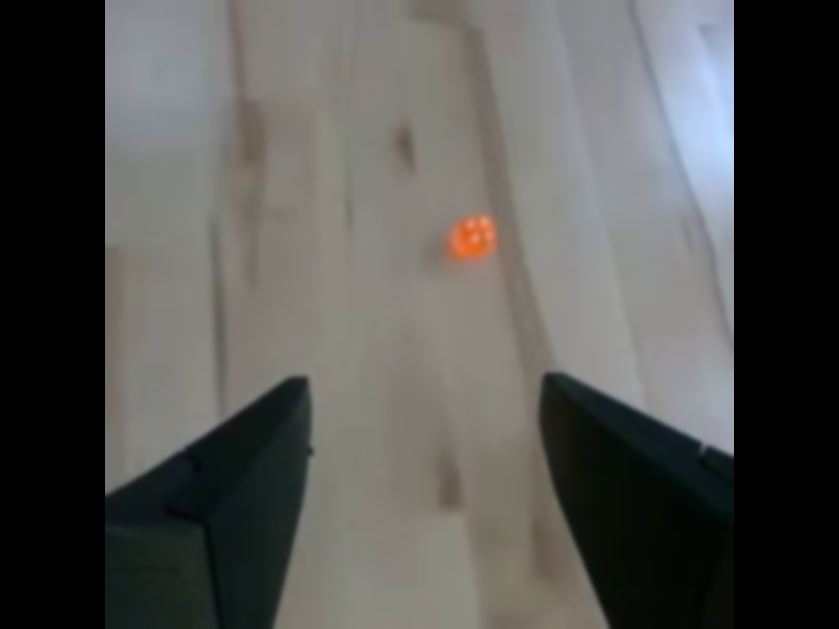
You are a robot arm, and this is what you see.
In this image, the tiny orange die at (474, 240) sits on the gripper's right.
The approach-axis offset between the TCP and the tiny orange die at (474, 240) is 14.5 cm.
